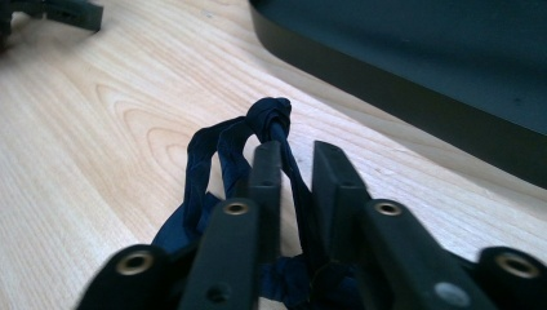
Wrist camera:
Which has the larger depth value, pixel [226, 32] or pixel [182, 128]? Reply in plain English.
Pixel [226, 32] is the farther one.
